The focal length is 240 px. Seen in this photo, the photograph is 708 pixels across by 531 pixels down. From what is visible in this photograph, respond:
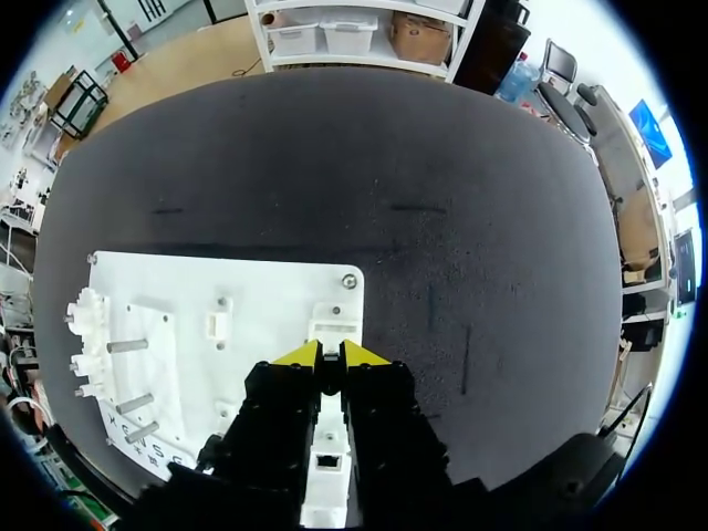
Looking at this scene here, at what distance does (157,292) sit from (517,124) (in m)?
0.417

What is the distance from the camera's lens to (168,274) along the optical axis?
147 millimetres

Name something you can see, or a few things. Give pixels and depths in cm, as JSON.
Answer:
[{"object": "small dark connector", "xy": [330, 371], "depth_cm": 10.0}, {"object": "white socket strip", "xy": [328, 443], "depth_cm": 12.2}]

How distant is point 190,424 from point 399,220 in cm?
23.5

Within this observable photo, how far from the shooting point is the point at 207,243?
0.526 feet

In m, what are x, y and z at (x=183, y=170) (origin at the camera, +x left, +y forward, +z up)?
(0.149, 0.173, 0.083)

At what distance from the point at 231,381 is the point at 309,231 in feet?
0.396

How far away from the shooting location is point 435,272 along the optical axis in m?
0.159

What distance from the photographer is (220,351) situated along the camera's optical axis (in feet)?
0.453

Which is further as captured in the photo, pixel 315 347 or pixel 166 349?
pixel 166 349

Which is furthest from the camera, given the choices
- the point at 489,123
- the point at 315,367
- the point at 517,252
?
the point at 489,123

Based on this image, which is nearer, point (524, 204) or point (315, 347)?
point (315, 347)

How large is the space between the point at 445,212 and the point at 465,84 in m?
1.511

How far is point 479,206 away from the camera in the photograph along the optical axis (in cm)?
16.9

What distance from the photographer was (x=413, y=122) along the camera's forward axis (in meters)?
0.184

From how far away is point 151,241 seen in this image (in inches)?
6.31

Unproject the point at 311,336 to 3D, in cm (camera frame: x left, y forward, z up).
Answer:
(1.6, 12.2, -4.3)

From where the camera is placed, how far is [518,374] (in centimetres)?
14.2
